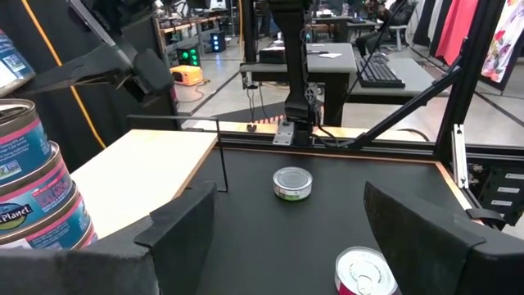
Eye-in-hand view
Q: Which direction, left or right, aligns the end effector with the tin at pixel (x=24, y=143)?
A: left
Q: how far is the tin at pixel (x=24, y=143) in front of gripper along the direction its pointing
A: 9.3 centimetres.
